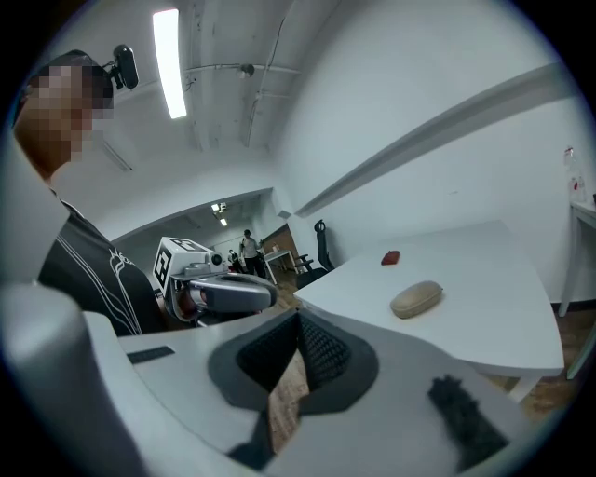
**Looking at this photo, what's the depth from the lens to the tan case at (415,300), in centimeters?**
30.3 centimeters

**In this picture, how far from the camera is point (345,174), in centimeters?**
116.5 centimeters

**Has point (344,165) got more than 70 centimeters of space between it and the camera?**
yes

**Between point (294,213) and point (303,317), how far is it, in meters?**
2.171 meters

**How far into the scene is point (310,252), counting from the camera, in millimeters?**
2275 millimeters

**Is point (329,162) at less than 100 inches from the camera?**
yes

